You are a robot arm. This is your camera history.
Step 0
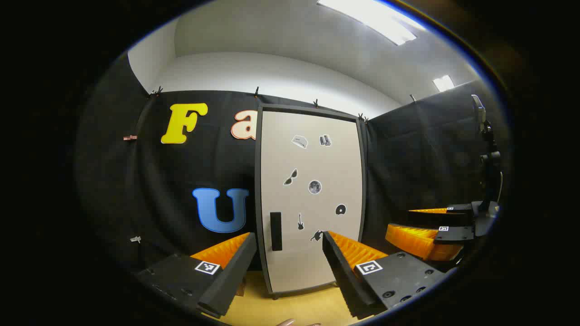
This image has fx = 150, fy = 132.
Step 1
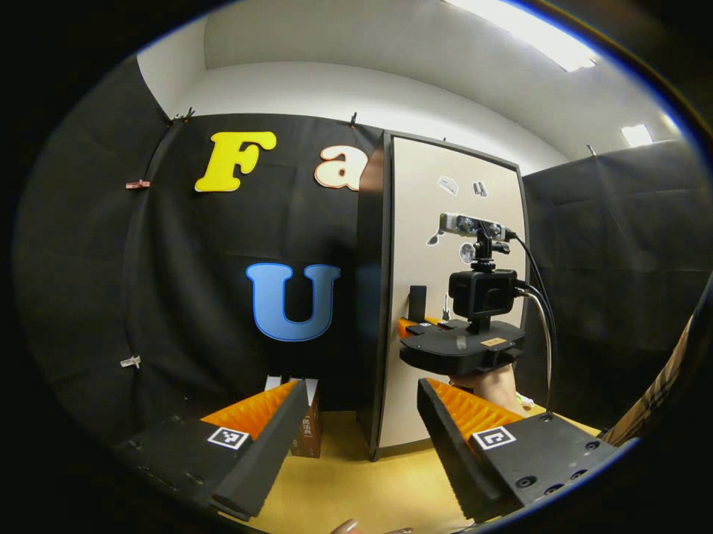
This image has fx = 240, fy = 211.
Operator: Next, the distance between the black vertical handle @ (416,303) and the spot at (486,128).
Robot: 68.7 inches
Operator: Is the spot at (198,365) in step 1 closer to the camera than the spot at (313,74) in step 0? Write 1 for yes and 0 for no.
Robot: 1
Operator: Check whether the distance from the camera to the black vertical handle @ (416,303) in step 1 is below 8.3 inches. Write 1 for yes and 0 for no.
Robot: 0
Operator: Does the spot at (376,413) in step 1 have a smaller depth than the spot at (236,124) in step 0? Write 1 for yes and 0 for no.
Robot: 1
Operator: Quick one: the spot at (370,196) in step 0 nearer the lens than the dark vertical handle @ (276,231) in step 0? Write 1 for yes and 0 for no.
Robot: 0
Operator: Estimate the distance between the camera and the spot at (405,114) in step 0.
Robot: 34.5 inches
